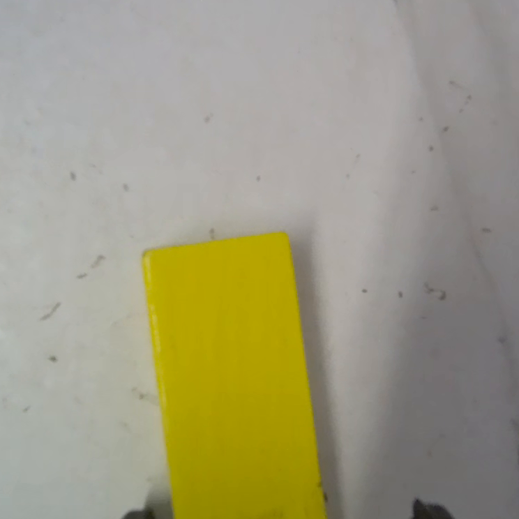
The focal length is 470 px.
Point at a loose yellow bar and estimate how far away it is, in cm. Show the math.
Position in the image: (234, 402)
Opposite edges: (170, 481), (318, 462)
Span in pixels = sqrt((318 - 170)^2 + (481 - 462)^2) = 149 px
Real span: about 2.8 cm
Depth = focal length * real span / span in pixels = 470 * 2.8 / 149 = 8.8 cm
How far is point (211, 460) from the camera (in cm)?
8.9
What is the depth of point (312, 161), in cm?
11.1
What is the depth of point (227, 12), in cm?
10.9
